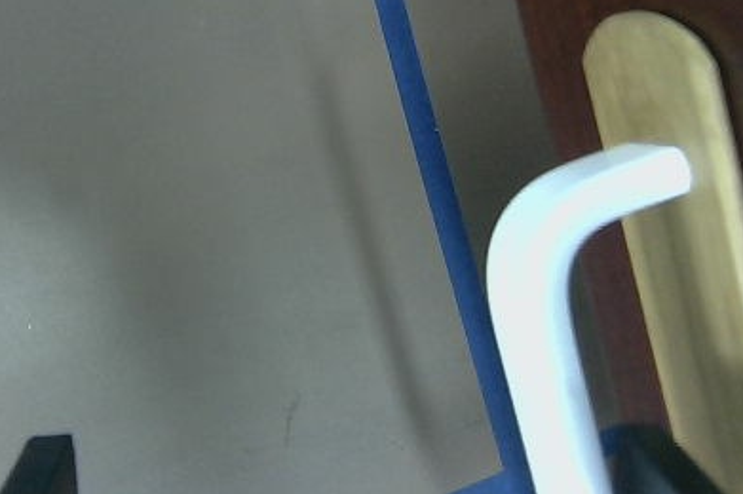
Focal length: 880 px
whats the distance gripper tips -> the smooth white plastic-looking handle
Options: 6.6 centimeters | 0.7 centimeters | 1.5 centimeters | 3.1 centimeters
6.6 centimeters
